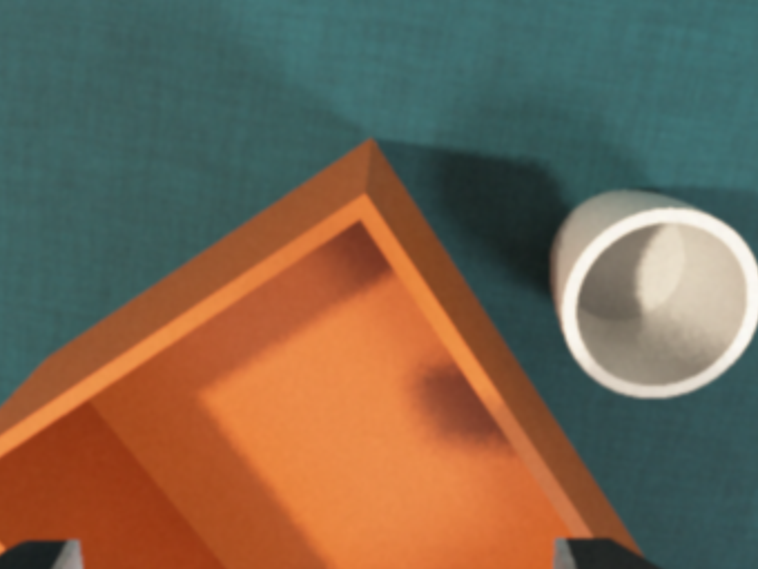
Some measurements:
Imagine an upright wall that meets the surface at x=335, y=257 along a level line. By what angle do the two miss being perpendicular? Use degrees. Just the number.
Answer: 0
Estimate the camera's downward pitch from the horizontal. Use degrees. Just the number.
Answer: 75
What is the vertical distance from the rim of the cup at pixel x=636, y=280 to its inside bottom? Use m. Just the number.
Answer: 0.042
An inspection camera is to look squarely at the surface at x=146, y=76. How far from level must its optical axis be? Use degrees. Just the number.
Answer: 90
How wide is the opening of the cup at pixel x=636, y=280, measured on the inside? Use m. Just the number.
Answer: 0.040
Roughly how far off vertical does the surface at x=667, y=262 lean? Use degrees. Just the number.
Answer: 90
